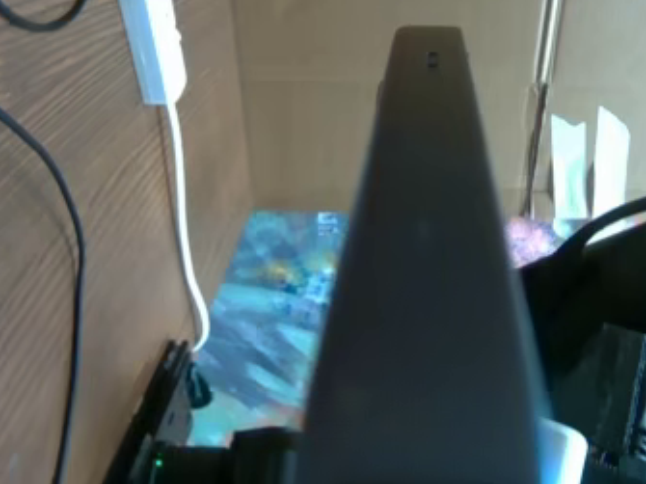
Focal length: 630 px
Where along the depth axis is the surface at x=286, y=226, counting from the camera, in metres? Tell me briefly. The estimated depth of the surface at x=286, y=226 from the camera is 1.078 metres.
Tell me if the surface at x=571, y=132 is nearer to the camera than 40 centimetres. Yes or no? No
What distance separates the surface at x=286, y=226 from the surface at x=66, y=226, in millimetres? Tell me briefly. The Euclidean distance from the surface at x=286, y=226 to the surface at x=66, y=226 measures 636 millimetres.
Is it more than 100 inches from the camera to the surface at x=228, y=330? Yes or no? No
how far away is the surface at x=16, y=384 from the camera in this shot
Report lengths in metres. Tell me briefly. From the viewpoint of this photo, the surface at x=16, y=384 is 0.397 metres away.
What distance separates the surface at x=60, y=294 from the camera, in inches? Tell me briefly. The z-distance from the camera to the surface at x=60, y=294 is 17.6 inches.
